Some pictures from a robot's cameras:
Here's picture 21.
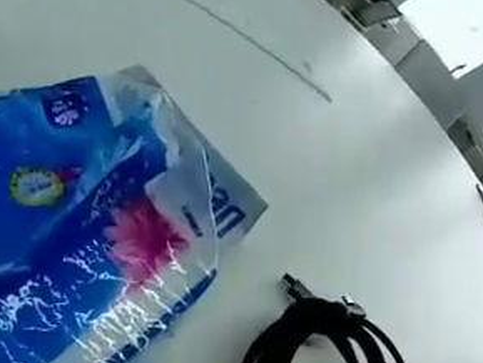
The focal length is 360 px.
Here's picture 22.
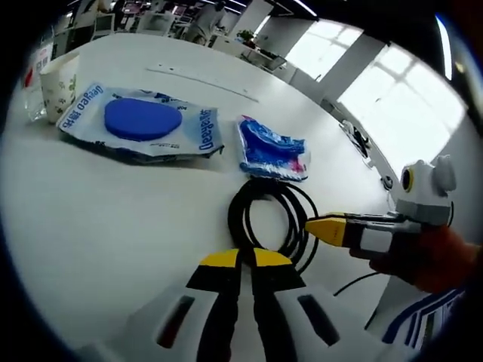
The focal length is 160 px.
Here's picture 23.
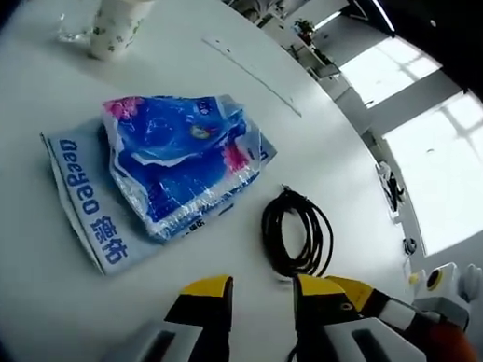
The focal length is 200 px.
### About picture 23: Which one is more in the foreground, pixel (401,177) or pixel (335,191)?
pixel (335,191)

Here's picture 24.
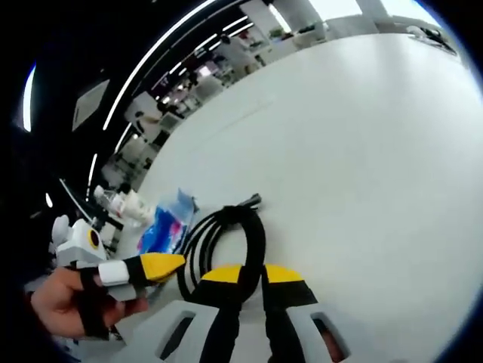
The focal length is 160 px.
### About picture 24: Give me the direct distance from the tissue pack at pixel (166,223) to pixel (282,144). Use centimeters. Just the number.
21.4

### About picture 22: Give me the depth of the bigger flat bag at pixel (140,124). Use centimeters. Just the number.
14.0

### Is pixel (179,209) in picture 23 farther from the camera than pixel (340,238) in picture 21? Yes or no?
No.

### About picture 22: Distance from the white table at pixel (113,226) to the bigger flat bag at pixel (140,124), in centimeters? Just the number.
11.1

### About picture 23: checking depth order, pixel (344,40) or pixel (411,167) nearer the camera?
pixel (411,167)

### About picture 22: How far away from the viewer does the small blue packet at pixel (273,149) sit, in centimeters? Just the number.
23.7

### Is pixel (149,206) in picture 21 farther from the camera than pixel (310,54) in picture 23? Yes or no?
No.

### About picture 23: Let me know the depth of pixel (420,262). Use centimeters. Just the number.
126.5

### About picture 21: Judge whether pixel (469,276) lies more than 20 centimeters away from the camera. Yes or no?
Yes.

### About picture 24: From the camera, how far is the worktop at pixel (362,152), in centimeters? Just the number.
13.5

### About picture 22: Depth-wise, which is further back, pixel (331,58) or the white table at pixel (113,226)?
pixel (331,58)

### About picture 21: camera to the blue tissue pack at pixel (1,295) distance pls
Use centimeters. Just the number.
7.7

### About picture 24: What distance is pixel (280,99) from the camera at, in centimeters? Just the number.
31.1

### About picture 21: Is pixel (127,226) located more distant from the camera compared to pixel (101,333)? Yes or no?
Yes.

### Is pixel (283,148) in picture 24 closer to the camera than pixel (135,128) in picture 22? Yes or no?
No.

